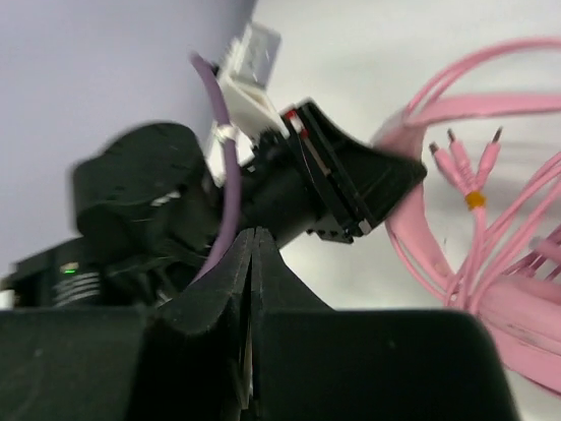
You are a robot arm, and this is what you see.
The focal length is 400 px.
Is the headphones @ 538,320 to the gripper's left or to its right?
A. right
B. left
A
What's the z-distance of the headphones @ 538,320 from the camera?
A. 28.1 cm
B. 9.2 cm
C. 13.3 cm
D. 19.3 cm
D
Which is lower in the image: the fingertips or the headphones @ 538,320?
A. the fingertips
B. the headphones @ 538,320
B
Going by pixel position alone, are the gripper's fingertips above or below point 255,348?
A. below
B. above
B
